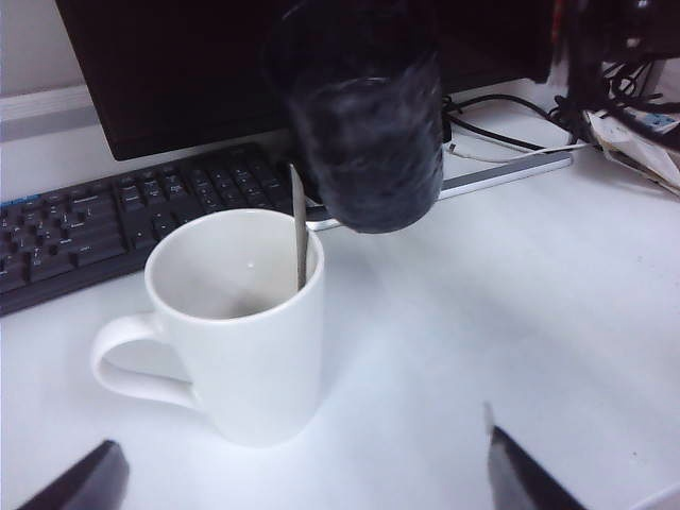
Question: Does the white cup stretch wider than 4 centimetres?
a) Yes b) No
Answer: a

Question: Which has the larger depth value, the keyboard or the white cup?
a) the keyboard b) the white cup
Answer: a

